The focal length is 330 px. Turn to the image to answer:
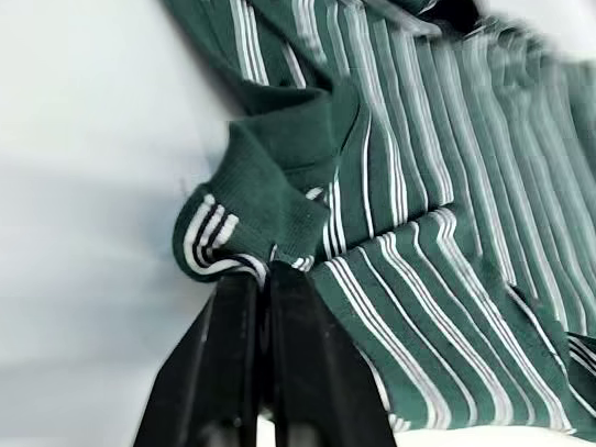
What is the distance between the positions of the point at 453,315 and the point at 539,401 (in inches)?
2.34

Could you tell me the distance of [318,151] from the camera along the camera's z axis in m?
0.151

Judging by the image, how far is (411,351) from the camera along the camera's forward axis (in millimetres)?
150

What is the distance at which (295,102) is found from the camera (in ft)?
0.508

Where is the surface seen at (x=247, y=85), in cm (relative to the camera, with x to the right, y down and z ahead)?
(-2.4, -6.5, 15.7)

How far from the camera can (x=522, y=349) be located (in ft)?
0.575

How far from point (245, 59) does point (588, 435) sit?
0.876 feet

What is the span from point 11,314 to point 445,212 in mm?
201

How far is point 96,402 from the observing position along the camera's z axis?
11.0cm

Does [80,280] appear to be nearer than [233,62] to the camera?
Yes

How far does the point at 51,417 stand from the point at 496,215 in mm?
253

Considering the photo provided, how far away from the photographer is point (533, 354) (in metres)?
0.177

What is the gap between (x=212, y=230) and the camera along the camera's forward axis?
9.5 cm

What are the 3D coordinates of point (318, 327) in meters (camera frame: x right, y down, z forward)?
(0.004, 0.021, 0.065)

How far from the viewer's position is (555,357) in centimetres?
17.8

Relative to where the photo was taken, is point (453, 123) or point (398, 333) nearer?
point (398, 333)

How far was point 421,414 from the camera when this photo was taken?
14.1 cm

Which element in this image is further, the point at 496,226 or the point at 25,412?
the point at 496,226

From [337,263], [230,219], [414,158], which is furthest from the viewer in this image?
[414,158]

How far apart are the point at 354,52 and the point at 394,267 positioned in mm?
137

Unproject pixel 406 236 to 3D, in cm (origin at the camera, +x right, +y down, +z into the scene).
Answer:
(5.4, 0.7, 16.9)

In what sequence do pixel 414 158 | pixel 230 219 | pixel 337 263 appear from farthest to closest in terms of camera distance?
pixel 414 158
pixel 337 263
pixel 230 219

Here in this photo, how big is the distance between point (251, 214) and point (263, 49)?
0.386 ft
